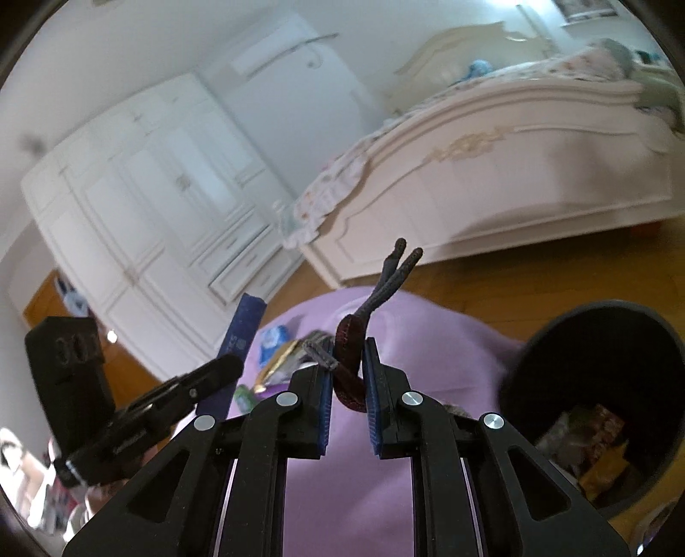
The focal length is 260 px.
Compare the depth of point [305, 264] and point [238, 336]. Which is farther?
Point [305, 264].
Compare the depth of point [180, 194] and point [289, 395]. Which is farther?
Point [180, 194].
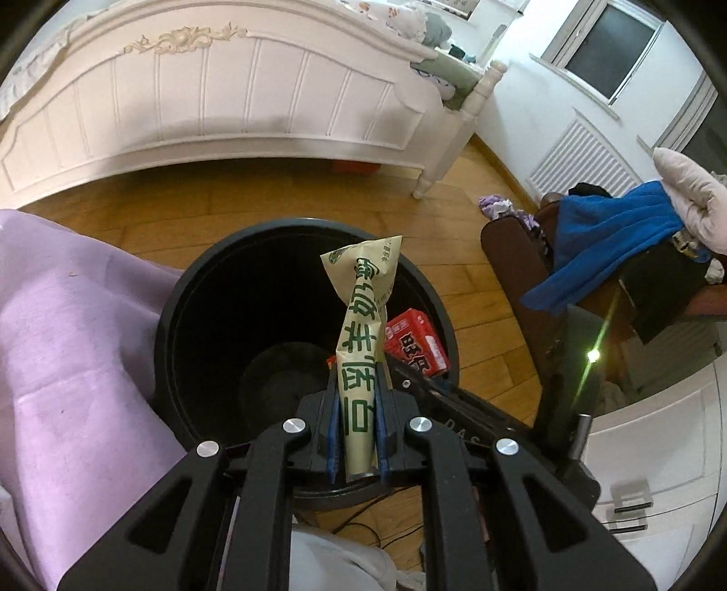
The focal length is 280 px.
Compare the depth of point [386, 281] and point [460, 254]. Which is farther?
Point [460, 254].
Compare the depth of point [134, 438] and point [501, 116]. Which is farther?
Point [501, 116].
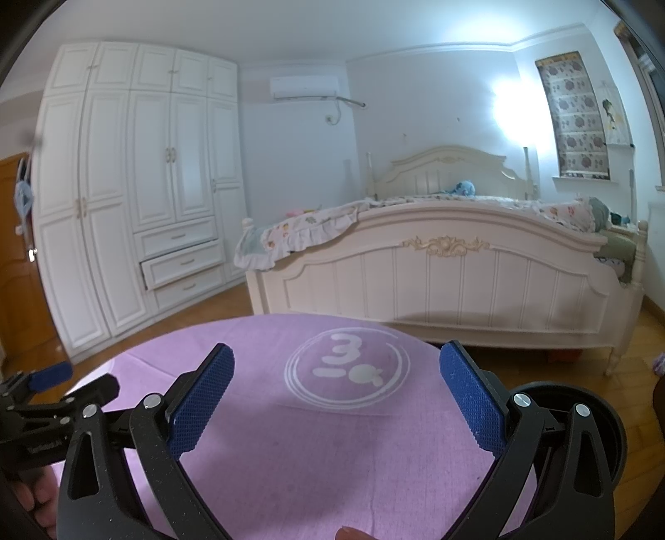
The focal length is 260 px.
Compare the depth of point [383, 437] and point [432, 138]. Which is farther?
Point [432, 138].
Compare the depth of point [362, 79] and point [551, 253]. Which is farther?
Point [362, 79].
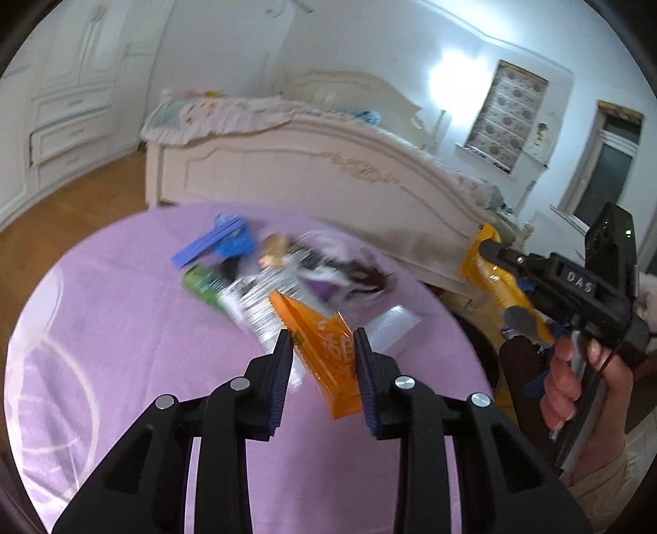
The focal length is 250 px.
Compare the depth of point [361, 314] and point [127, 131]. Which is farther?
Point [127, 131].
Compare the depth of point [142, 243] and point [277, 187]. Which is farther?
Point [277, 187].
